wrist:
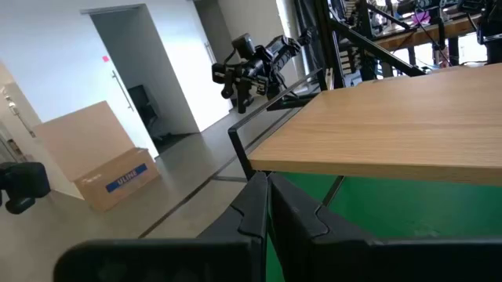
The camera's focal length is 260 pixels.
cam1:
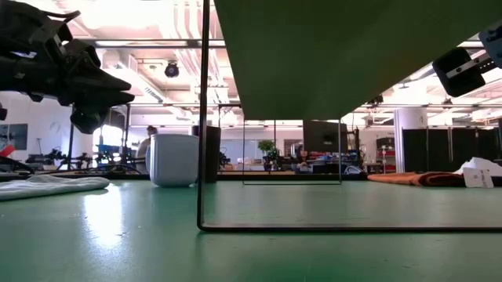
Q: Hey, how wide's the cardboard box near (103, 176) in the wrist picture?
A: Just about 84 centimeters.
